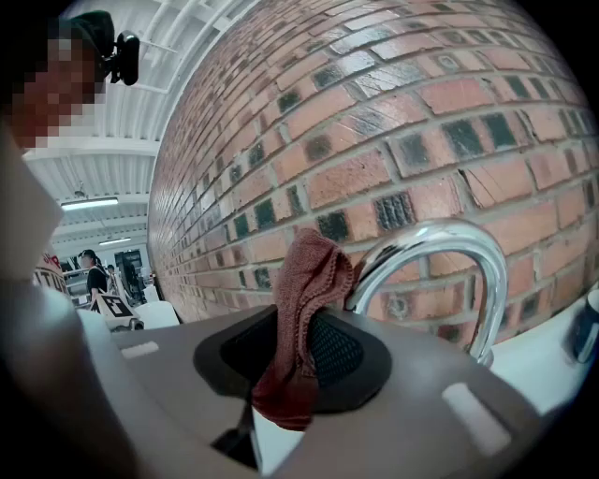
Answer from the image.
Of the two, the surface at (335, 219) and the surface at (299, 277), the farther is the surface at (335, 219).
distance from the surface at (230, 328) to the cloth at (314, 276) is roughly 6.1cm
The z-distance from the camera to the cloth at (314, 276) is 9.6cm.
